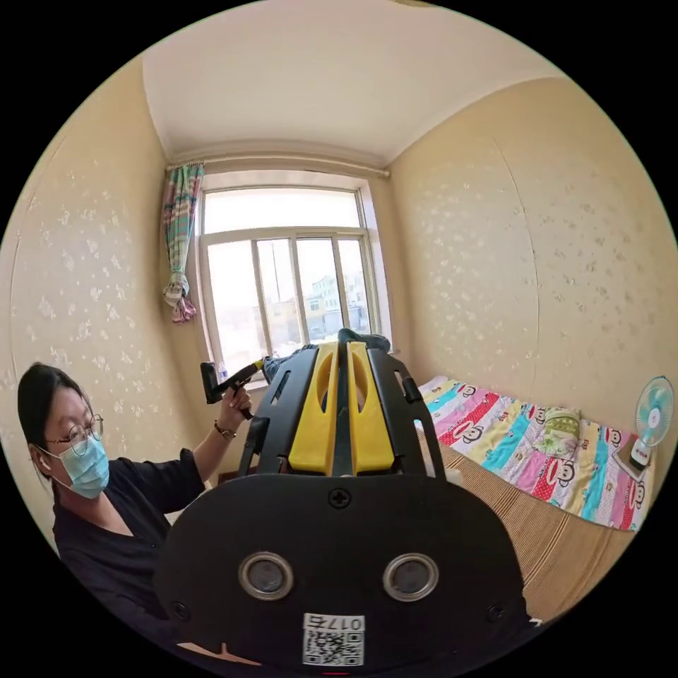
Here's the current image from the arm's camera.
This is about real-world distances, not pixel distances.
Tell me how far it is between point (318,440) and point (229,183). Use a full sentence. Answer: From point (318,440) to point (229,183) it is 2.39 m.
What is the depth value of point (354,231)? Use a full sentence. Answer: Point (354,231) has a depth from the camera of 2.01 m.
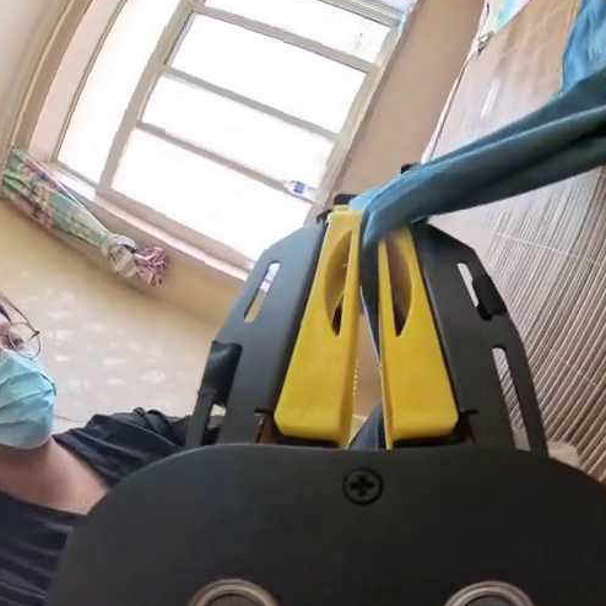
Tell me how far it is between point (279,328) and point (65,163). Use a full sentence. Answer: From point (279,328) to point (65,163) it is 2.75 m.
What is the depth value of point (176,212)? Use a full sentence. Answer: Point (176,212) has a depth from the camera of 1.97 m.
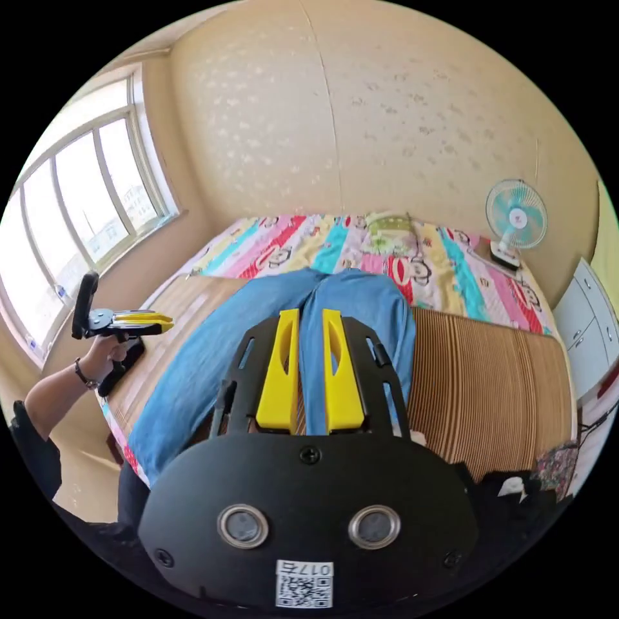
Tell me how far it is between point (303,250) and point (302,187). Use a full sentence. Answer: From point (303,250) to point (302,187) it is 0.60 m.
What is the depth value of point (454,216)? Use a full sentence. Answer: Point (454,216) has a depth from the camera of 0.80 m.
